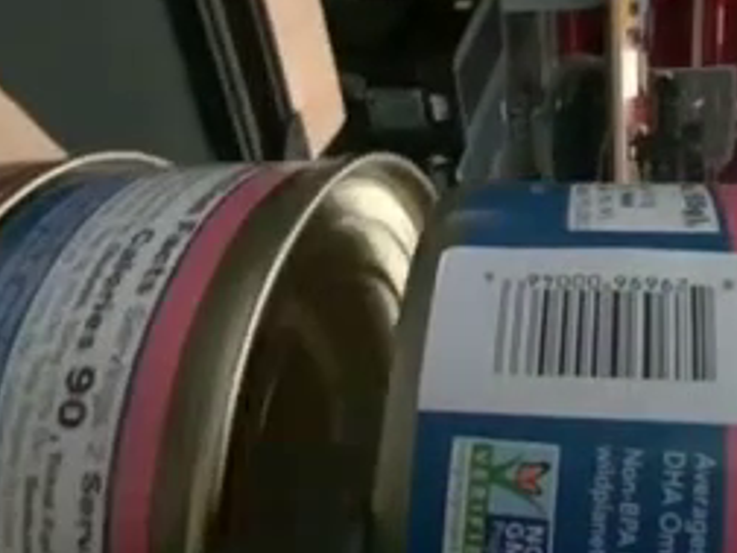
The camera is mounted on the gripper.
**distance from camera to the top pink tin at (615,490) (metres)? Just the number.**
0.08

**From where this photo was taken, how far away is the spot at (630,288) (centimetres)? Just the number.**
9

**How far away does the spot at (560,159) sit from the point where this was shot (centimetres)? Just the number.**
364

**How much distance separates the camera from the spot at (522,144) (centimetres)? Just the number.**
378

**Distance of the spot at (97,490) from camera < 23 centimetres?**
yes

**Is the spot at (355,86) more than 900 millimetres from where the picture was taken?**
yes

